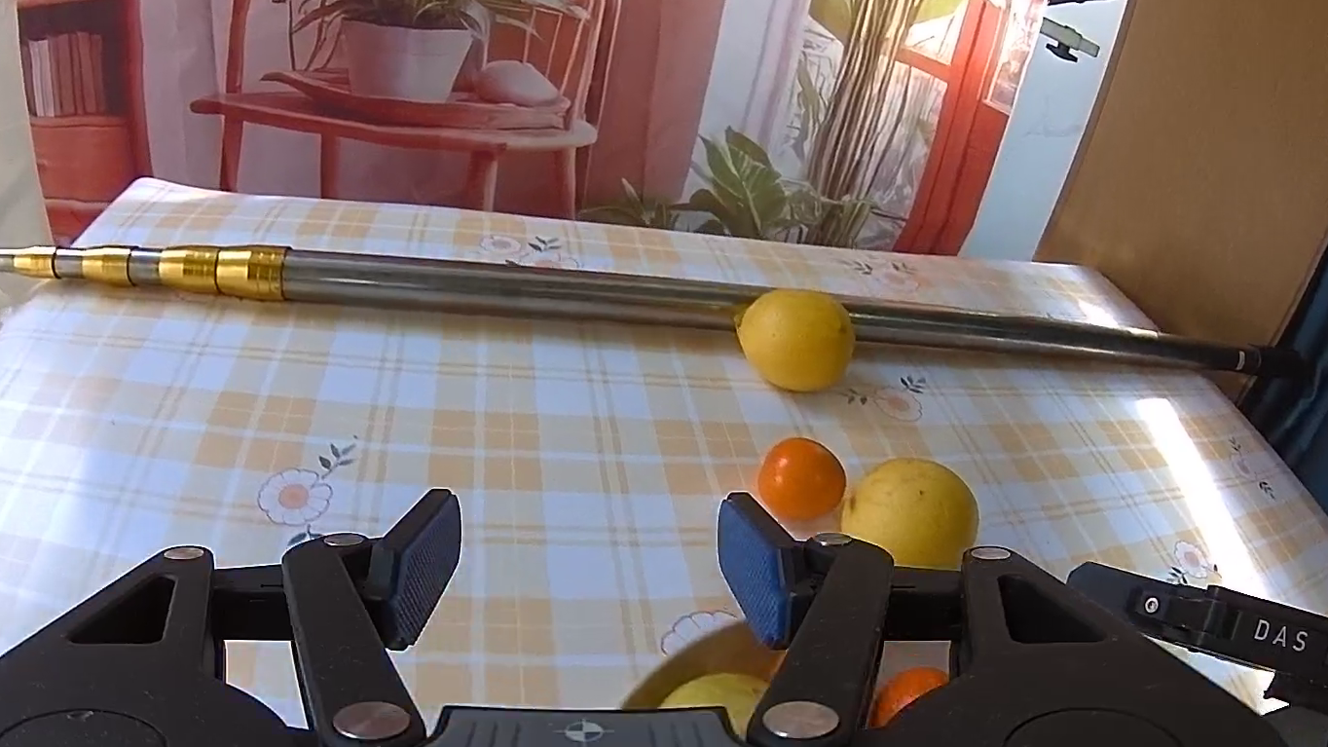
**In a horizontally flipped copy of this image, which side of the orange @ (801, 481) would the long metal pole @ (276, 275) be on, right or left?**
Right.

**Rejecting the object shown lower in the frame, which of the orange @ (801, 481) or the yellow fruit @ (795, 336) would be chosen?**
The yellow fruit.

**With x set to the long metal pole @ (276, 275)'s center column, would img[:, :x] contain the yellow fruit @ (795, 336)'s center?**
No.

